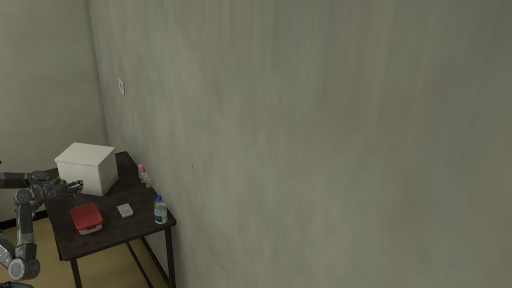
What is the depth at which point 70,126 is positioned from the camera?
3.570m

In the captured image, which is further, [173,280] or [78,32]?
[78,32]

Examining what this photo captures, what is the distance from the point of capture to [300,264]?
5.005 feet

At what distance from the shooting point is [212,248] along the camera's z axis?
2.229 m

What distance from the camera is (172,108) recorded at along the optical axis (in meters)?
2.254

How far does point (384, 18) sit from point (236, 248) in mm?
1261

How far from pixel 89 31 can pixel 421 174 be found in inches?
115.77

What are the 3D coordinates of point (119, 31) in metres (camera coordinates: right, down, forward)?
(-0.792, -0.653, 2.746)

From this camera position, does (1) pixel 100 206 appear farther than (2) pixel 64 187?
Yes

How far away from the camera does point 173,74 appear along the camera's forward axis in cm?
213.3

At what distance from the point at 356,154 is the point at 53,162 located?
3.053 m

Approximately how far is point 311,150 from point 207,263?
4.078ft

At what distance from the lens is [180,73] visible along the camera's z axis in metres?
2.054

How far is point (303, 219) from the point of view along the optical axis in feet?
4.733

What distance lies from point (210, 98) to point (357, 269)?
89.0 cm

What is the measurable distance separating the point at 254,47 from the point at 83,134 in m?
2.574

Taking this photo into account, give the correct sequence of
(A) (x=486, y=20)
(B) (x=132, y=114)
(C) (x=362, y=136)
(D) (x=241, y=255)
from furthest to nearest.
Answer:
(B) (x=132, y=114)
(D) (x=241, y=255)
(C) (x=362, y=136)
(A) (x=486, y=20)

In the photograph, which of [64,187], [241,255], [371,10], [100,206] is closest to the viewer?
[371,10]

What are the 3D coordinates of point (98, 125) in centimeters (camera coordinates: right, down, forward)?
(-122.5, -14.4, 368.3)

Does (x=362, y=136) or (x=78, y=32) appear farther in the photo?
(x=78, y=32)

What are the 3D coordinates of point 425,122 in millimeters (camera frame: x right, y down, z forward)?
(338, -43, 943)

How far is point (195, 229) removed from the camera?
2.385 meters

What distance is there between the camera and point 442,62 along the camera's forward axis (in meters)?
0.875
